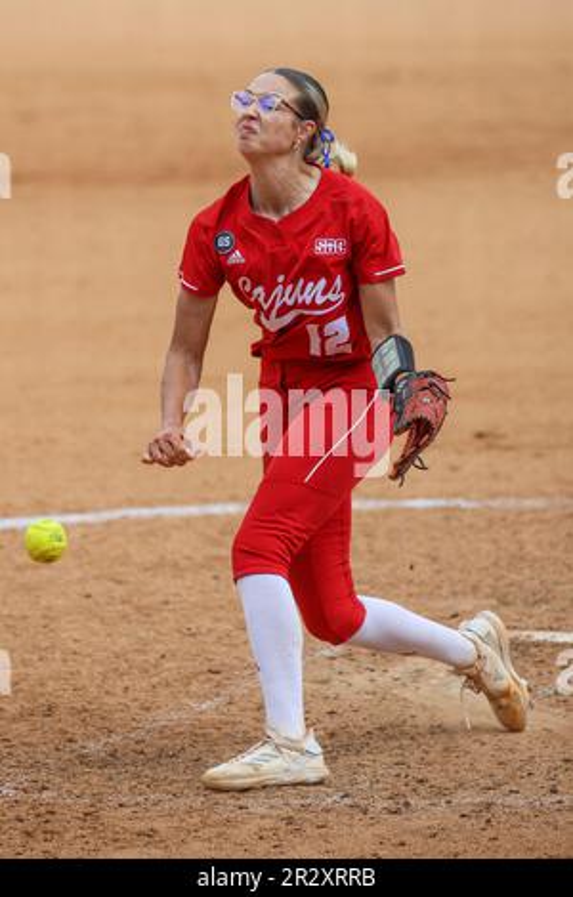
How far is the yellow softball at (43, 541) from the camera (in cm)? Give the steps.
Opposite edges: (45, 518), (45, 563)
True size ≈ 17.1 cm
Size in pixels = 563 - 518 = 45 px
Focal length ≈ 3920 px
Depth = focal length * true size / size in pixels = 3920 * 17.1 / 45 = 1489.6 cm
